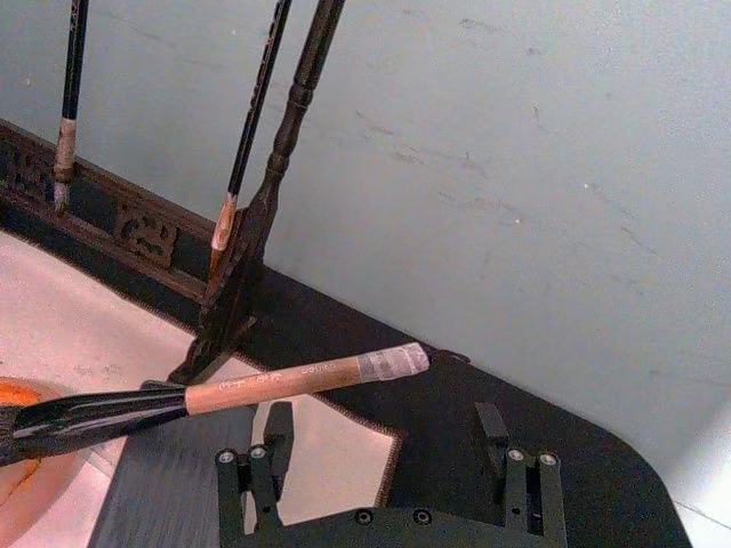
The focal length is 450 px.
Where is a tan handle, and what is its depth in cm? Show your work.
Position in the image: (318, 373)
Opposite edges: (304, 365), (309, 392)
Size in the image = sqrt((309 - 304)**2 + (392 - 365)**2) = 27 px
Real size ~ 1.1 cm
Depth = focal length * real size / size in the image = 450 * 1.1 / 27 = 18.3 cm
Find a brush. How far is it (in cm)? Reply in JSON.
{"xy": [64, 425], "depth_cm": 16.9}
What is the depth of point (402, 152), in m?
0.419
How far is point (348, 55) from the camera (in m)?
0.402
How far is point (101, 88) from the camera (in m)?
0.484
